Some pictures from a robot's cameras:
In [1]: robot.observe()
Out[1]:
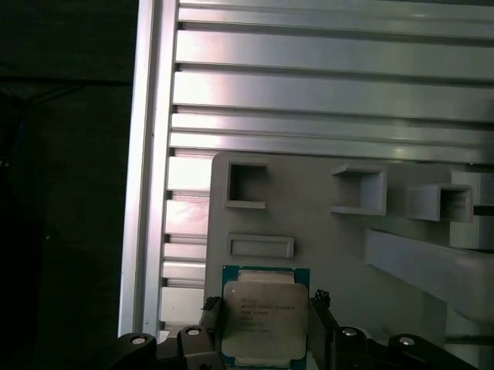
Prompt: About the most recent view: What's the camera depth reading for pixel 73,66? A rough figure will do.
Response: approx. 1137 mm

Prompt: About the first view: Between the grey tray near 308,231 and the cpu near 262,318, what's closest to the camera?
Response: the cpu

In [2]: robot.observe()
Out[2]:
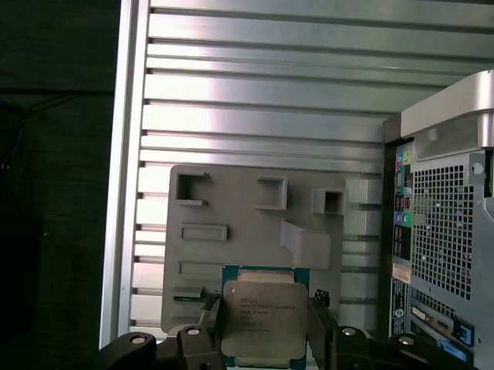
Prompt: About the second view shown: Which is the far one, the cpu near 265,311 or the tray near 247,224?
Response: the tray

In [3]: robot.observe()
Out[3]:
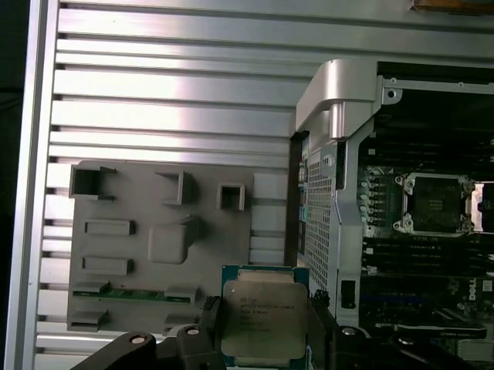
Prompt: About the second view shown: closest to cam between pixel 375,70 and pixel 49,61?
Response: pixel 375,70

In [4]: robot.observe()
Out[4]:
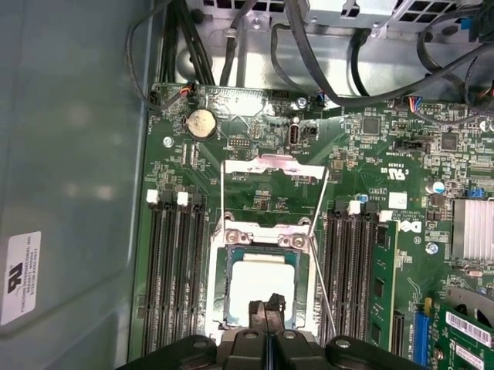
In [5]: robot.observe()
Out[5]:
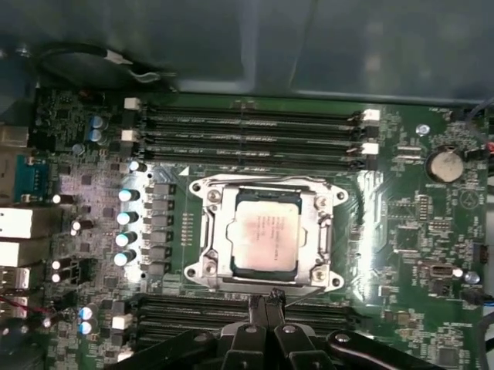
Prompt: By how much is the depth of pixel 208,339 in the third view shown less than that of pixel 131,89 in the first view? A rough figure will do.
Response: 1024 mm

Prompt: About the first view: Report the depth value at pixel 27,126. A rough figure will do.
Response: approx. 1132 mm

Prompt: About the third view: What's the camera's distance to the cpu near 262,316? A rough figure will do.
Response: approx. 152 mm

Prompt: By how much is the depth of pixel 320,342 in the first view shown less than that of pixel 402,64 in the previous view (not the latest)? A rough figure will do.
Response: 117 mm

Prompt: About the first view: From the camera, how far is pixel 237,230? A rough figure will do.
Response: approx. 272 mm

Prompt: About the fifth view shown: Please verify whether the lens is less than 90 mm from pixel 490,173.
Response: no

